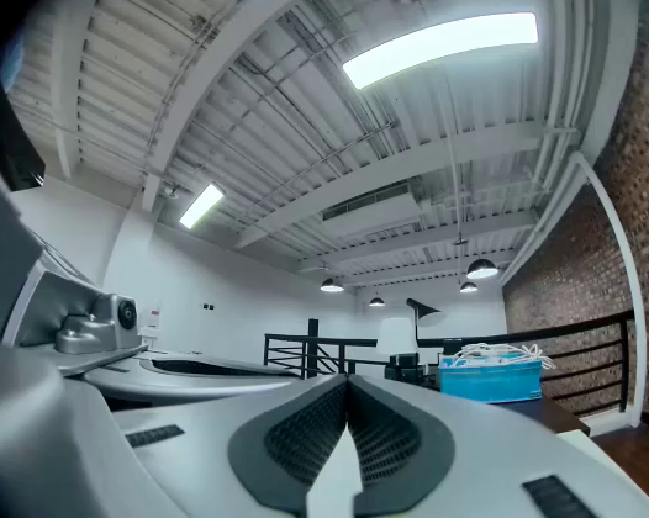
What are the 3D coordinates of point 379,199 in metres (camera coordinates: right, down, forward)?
(0.676, -0.768, 2.244)

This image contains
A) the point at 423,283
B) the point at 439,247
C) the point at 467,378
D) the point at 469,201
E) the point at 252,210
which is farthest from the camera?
the point at 423,283

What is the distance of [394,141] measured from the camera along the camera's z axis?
5.616 feet

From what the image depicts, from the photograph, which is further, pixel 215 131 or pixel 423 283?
pixel 423 283

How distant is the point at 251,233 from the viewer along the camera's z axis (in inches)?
131.27

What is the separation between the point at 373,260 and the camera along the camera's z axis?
449.7 centimetres

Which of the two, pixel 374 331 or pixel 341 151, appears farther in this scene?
pixel 374 331

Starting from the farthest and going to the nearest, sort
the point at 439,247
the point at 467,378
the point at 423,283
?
1. the point at 423,283
2. the point at 439,247
3. the point at 467,378

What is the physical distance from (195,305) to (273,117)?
2981 millimetres

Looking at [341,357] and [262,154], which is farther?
[262,154]

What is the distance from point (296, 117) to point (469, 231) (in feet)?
9.818

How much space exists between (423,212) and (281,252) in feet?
10.519

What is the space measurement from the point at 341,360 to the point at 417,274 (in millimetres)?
3522

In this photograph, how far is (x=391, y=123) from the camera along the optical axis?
1.504 m

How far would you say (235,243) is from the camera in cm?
361.4

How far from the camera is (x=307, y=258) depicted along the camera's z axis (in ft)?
15.172

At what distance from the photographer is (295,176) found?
7.430 ft

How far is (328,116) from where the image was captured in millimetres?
1565

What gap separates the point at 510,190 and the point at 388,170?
187.4 centimetres

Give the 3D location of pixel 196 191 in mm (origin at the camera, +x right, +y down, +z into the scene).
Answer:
(-1943, -1038, 2552)

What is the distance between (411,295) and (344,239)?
2750 mm

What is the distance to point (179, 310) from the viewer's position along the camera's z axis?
103.83 inches

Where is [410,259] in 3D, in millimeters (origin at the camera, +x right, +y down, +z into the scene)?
(2101, -12, 4264)
